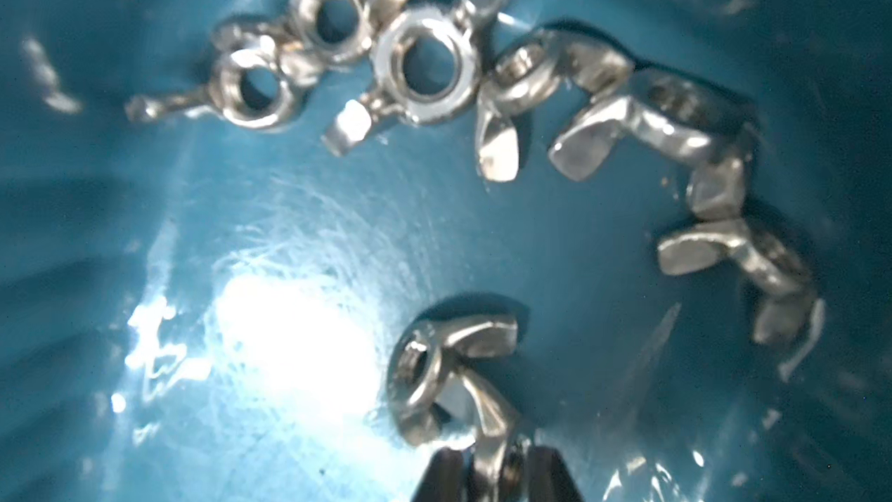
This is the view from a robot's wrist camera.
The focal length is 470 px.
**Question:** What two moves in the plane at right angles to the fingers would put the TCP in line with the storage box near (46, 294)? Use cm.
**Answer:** left by 8.5 centimeters, up by 3.4 centimeters

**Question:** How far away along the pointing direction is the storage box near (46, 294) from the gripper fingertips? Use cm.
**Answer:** 1.0 centimeters

